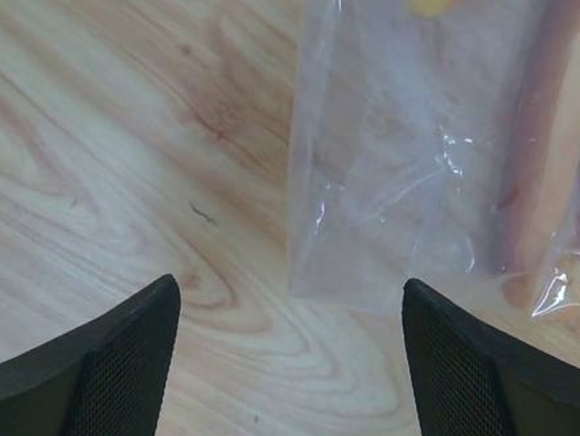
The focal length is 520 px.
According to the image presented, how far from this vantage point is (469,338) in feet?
0.334

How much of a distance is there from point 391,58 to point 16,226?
6.16 inches

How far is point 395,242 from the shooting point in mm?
211

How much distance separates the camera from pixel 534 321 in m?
0.223

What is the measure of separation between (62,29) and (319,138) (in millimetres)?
101

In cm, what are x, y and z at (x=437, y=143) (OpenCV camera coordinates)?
(6.0, -3.0, 20.8)

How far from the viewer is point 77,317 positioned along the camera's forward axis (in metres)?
0.199

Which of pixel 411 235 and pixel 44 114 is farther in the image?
pixel 411 235

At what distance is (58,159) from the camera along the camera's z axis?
0.191 meters

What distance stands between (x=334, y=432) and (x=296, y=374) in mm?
32

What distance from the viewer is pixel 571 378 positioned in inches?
3.35

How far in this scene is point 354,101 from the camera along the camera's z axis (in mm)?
202

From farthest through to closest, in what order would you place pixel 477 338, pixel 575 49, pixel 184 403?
pixel 184 403
pixel 575 49
pixel 477 338

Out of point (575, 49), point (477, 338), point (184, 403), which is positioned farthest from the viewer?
point (184, 403)

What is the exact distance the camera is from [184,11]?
19.0 cm

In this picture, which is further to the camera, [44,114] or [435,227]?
[435,227]

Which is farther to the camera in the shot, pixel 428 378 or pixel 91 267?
pixel 91 267

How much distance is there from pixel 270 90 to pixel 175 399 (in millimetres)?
128

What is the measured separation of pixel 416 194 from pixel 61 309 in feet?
0.482

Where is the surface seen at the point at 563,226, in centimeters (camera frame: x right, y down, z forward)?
(10.7, 0.3, 20.0)

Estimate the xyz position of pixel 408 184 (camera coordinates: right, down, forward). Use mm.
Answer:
(48, -14, 208)

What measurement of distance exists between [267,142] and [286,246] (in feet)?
0.136

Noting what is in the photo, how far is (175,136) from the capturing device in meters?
0.195
